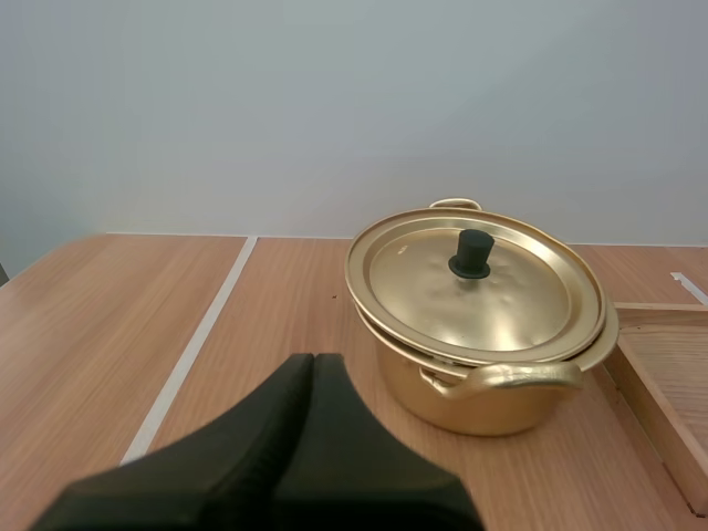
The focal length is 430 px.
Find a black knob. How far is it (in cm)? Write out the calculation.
Position in the image: (472, 252)
Opposite edges: (468, 277), (474, 229)
Span in the image = sqrt((474 - 468)**2 + (277 - 229)**2) = 48 px
Actual span ~ 3.2 cm
Distance from the camera = focal length * actual span / span in the image = 430 * 3.2 / 48 = 28.7 cm
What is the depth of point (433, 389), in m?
0.24
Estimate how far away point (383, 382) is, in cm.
30.6
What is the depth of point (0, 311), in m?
0.38
